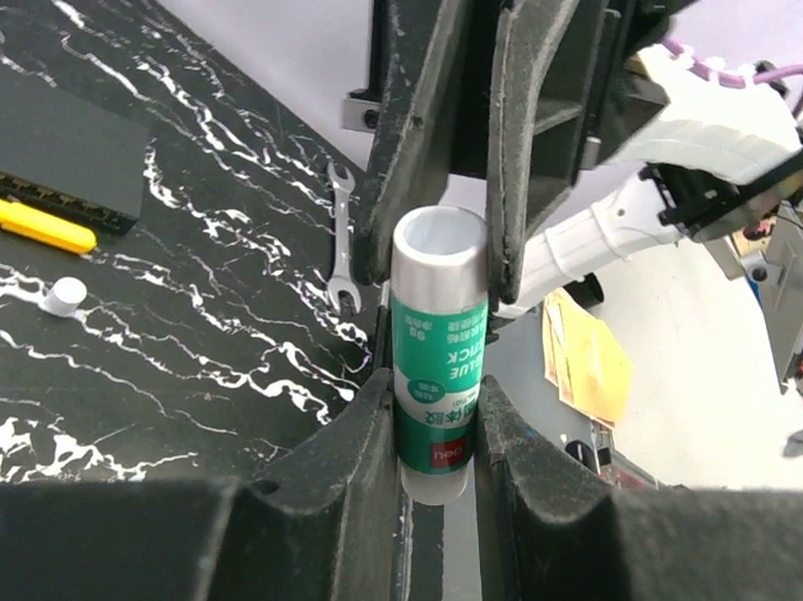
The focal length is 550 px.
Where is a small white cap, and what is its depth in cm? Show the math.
Pixel: (65, 296)
Edges: (52, 314), (77, 279)
Size in the image = sqrt((77 - 52)**2 + (314 - 279)**2) = 43 px
Physical size ~ 2.9 cm
Depth = focal length * physical size / size in the image = 550 * 2.9 / 43 = 37.1 cm
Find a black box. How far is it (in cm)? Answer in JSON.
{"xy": [9, 134], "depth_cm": 39.2}
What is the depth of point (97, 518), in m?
0.032
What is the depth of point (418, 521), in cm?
56.9
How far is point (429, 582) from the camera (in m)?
0.545
